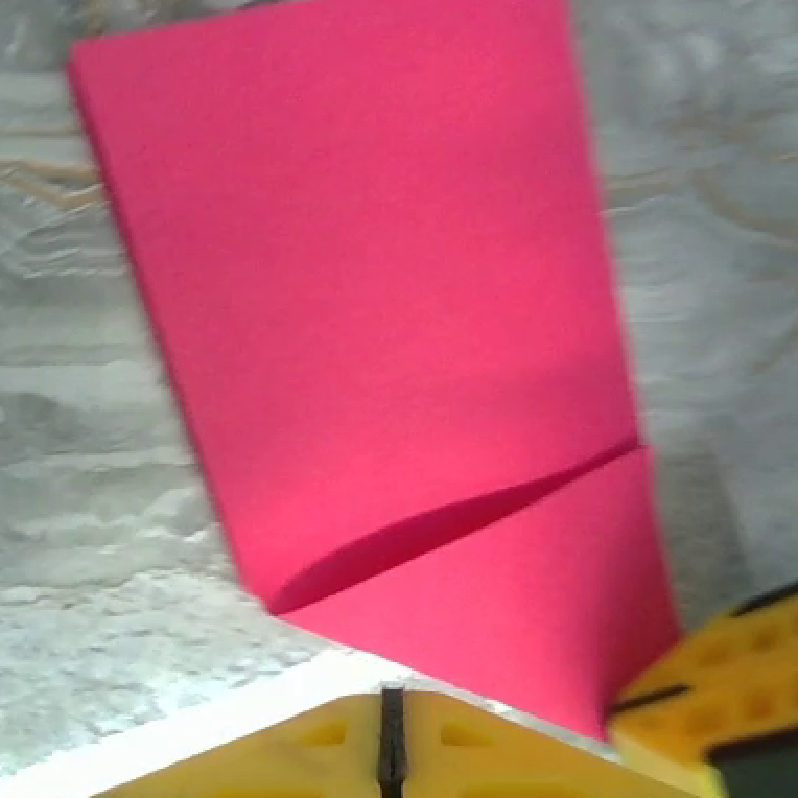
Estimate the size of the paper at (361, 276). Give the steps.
Actual size ≈ 12.8 cm
Opposite edges: (311, 0), (434, 674)
Size in the image = √((434 − 311)² + (674 − 0)²) = 685 px
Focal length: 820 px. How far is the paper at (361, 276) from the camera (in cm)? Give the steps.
Distance = focal length × actual size ÷ size in the image = 820 × 12.8 ÷ 685 = 15.3 cm
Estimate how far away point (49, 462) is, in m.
0.14
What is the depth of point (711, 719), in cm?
16.2
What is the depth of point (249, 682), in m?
0.15
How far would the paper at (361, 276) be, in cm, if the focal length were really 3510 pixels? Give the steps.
Distance = focal length × actual size ÷ size in the image = 3510 × 12.8 ÷ 685 = 65.6 cm
